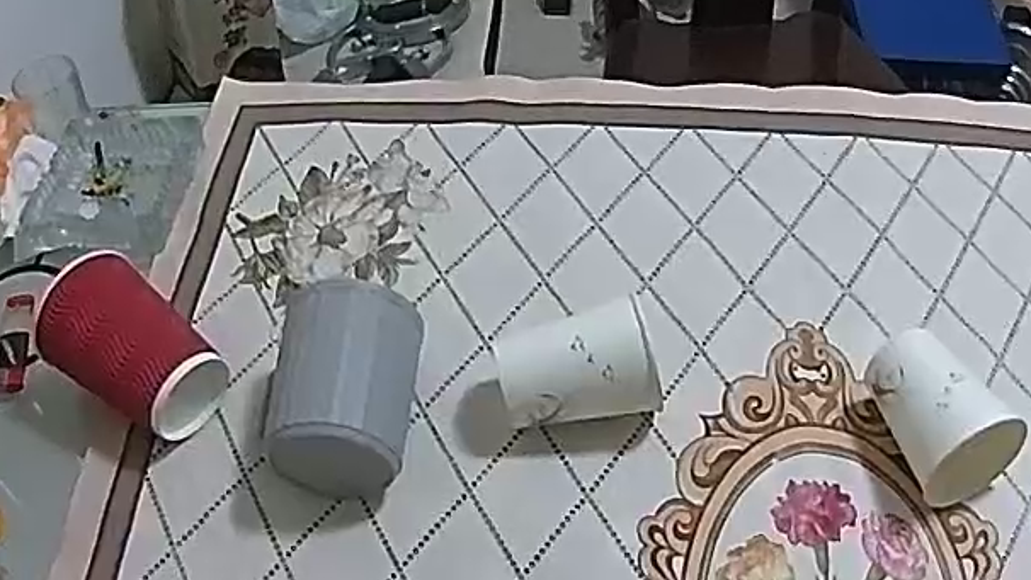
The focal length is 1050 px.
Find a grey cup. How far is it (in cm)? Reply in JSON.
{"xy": [336, 410], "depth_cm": 54.6}
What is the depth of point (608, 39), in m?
1.39
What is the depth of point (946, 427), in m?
0.53
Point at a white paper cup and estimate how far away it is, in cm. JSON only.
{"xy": [950, 426], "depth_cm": 52.5}
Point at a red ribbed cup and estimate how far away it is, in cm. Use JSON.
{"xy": [109, 325], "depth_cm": 59.6}
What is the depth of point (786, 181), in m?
0.73
